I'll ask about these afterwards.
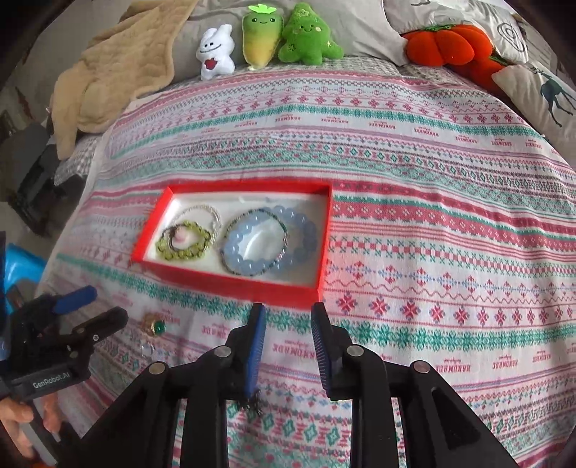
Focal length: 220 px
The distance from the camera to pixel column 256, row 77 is 33.0 centimeters.
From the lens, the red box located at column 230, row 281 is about 15.4 centimeters away.
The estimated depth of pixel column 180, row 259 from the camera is 18.3 centimeters.
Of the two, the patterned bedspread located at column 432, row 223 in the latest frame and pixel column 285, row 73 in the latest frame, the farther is pixel column 285, row 73 in the latest frame.
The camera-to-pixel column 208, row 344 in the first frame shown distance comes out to 18.1 centimeters.
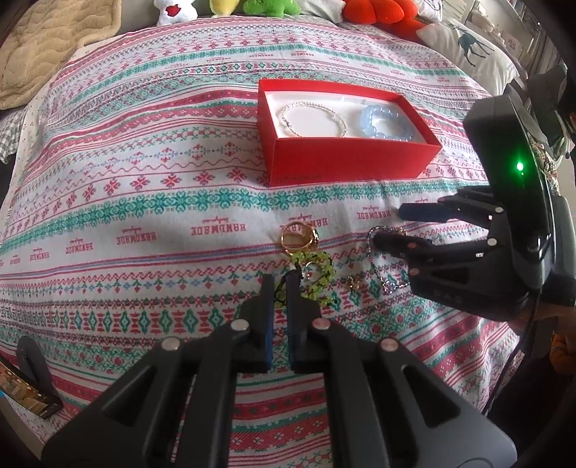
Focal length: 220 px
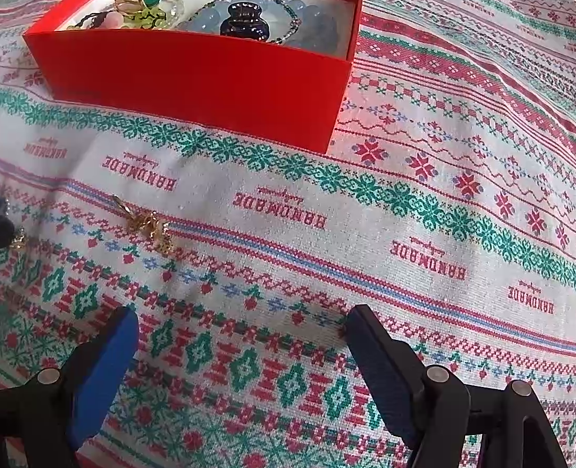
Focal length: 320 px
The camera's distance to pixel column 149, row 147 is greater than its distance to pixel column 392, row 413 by 6.8 centimeters.
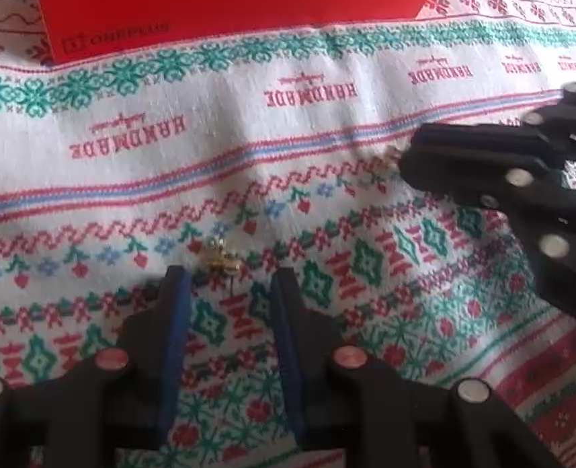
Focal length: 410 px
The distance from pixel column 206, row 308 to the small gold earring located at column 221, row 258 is 1.6 centimeters.
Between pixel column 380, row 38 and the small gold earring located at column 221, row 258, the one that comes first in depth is the small gold earring located at column 221, row 258.
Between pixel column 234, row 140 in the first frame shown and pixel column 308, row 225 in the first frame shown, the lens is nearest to pixel column 308, row 225 in the first frame shown.
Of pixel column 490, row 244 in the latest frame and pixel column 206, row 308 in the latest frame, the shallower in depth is pixel column 206, row 308 in the latest frame.
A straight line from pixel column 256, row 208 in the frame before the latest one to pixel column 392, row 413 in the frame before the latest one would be 9.5 centimeters long.
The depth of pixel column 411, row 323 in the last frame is 12.2 centimeters.
